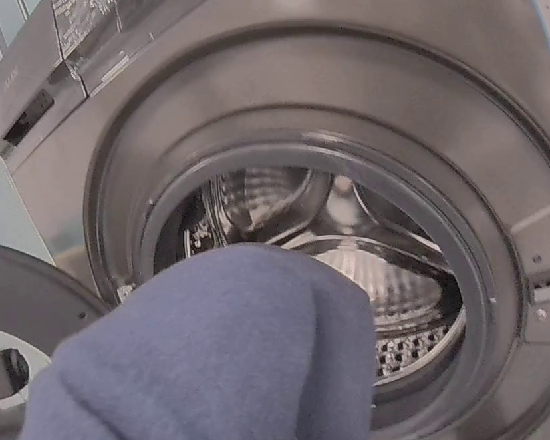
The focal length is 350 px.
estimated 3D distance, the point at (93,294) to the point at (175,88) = 24.1 cm
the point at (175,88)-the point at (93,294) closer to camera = the point at (175,88)
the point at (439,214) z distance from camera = 20.3 cm
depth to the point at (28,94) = 27.4 cm
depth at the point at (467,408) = 25.0 cm
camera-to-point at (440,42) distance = 16.4 cm
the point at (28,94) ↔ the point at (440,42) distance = 34.8 cm
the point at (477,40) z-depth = 15.7 cm
